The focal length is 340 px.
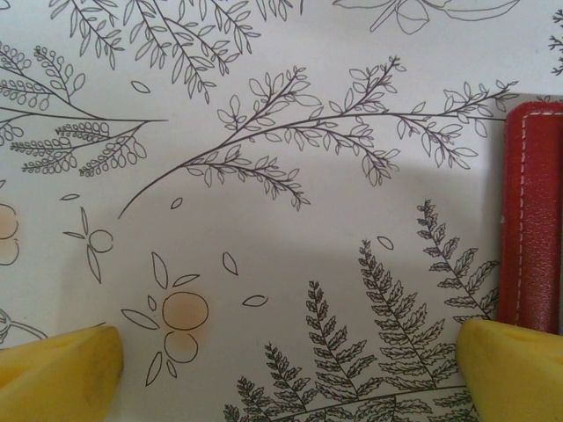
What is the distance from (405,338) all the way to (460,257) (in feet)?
0.089

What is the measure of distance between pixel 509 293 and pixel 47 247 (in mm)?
126

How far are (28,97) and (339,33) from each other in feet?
0.291

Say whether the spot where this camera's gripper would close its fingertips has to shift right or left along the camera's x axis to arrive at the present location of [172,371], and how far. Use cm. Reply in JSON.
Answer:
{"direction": "left", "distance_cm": 3.3}

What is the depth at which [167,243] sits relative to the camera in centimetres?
9.5

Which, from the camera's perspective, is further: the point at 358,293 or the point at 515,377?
the point at 358,293

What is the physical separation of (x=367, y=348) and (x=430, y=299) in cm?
2.2

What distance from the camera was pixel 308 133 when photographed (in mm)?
94

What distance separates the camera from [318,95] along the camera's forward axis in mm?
94

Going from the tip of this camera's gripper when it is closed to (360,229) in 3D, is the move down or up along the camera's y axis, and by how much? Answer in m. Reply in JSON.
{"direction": "up", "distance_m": 0.030}

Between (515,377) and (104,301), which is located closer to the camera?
(515,377)

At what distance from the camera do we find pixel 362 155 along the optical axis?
0.094 meters

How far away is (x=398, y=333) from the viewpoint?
0.093 m

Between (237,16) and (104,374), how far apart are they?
0.101 metres

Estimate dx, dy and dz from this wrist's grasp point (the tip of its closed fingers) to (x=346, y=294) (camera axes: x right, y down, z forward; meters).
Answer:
(0.015, -0.012, 0.000)

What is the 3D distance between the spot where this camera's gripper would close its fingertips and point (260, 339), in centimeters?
0.8

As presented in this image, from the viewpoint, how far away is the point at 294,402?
94 mm

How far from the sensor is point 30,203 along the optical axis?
0.312ft

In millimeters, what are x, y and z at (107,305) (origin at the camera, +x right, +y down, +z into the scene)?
(-49, 26, 95)

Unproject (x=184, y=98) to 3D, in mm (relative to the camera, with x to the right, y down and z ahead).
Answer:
(-28, -31, 95)

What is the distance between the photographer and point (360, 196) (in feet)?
0.307

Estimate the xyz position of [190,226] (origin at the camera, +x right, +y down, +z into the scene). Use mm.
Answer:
(-26, 4, 94)

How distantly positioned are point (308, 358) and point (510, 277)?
2.27 inches

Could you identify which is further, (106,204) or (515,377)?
(106,204)

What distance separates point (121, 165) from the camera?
3.73 inches
